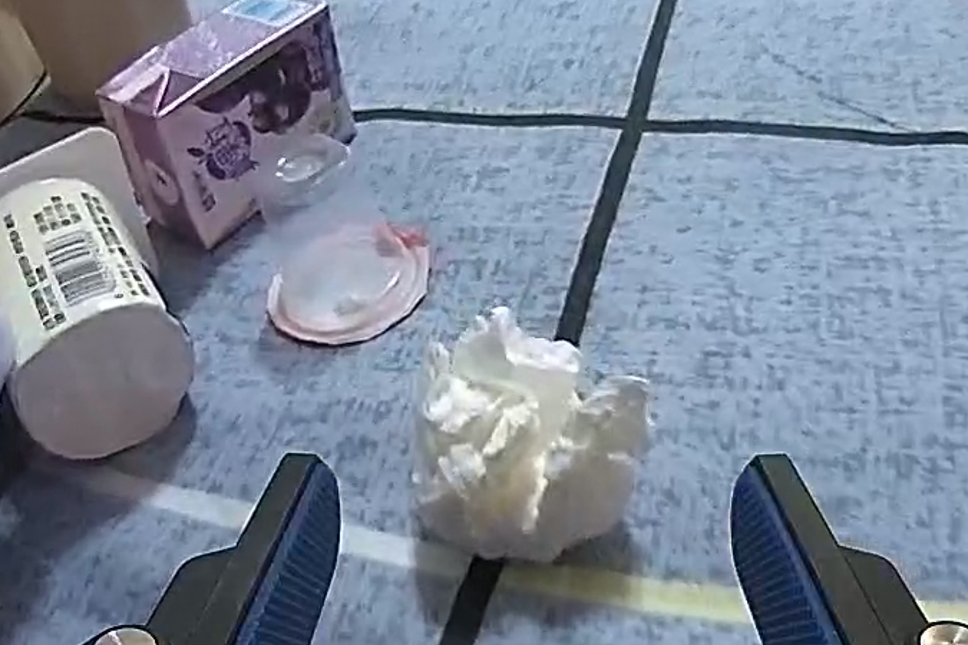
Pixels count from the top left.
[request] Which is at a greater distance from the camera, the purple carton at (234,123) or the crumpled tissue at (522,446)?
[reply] The purple carton
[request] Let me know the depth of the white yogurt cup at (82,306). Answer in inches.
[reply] 7.0in
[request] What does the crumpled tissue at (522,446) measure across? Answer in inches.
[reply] 1.7in
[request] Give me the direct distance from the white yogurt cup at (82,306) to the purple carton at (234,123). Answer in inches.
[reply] 3.5in
